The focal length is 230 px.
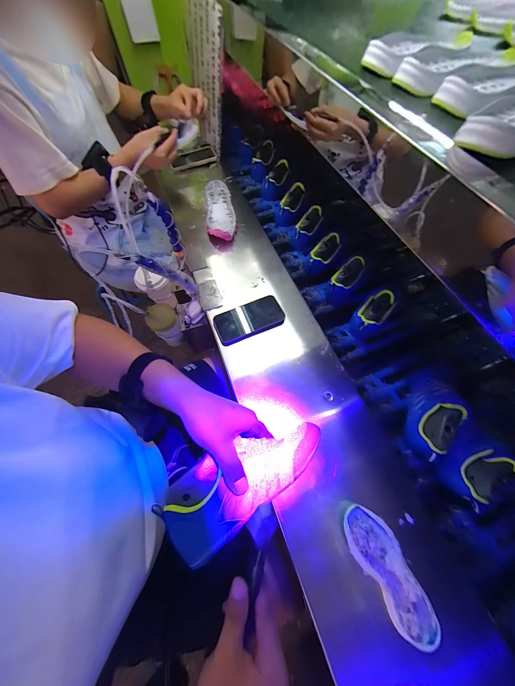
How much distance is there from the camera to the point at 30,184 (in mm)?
547

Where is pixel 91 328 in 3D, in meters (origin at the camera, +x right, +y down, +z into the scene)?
(-0.239, -0.021, 0.330)

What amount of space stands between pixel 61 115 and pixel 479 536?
1.250 metres

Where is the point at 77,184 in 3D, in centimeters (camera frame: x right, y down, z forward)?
(-46.1, -40.6, 58.6)

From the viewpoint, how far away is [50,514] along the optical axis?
0.218 metres

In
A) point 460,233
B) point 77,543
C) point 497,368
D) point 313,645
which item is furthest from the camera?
point 460,233

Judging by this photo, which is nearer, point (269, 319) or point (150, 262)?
point (150, 262)

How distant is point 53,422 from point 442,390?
646 millimetres

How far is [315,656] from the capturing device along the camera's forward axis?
0.397 metres

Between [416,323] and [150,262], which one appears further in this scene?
[416,323]

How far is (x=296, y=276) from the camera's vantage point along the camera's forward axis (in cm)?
68.0

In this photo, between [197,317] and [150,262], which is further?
[197,317]

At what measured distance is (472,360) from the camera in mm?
572

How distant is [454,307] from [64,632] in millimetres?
908

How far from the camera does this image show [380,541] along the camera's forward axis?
1.113 ft

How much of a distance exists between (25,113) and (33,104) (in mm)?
29

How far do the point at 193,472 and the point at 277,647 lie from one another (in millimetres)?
179

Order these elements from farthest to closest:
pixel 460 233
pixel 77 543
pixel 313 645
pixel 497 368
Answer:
1. pixel 460 233
2. pixel 497 368
3. pixel 313 645
4. pixel 77 543

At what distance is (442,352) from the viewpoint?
1.886 feet

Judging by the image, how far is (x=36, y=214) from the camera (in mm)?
735

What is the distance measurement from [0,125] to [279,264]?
25.83 inches

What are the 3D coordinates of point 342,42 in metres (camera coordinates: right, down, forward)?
(0.305, -1.077, 0.818)

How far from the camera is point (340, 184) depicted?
864mm
